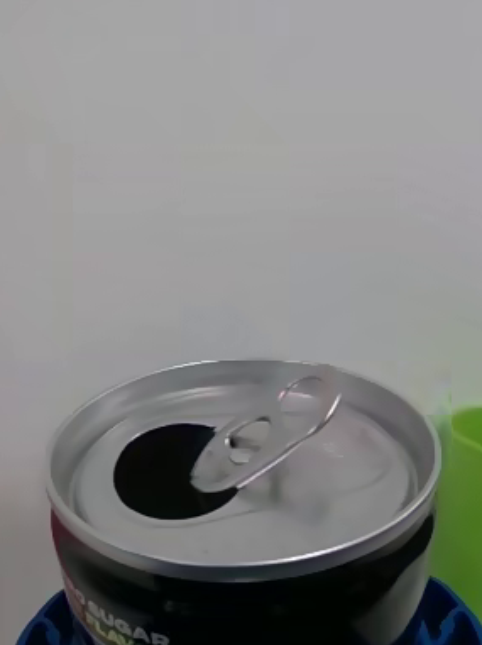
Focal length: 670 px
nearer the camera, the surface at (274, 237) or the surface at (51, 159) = surface at (51, 159)
